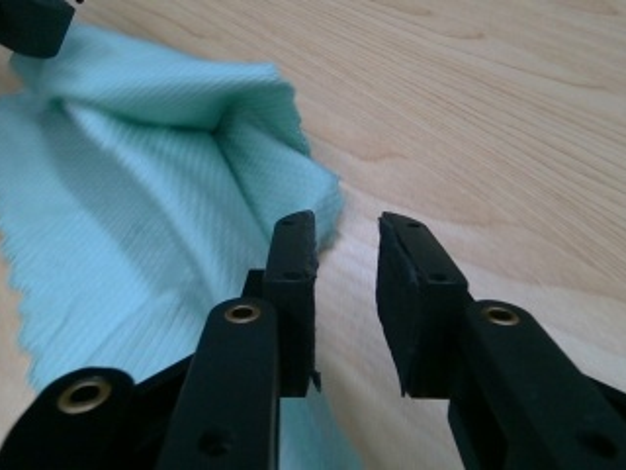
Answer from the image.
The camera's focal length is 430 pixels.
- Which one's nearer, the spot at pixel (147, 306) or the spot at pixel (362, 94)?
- The spot at pixel (147, 306).
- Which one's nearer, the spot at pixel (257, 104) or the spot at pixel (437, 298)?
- The spot at pixel (437, 298).
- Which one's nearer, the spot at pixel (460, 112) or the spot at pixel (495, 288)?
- The spot at pixel (495, 288).
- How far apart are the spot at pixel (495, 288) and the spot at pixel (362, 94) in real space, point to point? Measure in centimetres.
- ~11.1cm.
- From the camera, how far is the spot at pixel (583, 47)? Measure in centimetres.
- ~21.8cm.
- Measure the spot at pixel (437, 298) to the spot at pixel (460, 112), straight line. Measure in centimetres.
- ~15.1cm.
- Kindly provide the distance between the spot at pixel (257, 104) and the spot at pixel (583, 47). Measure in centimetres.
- ~17.6cm.
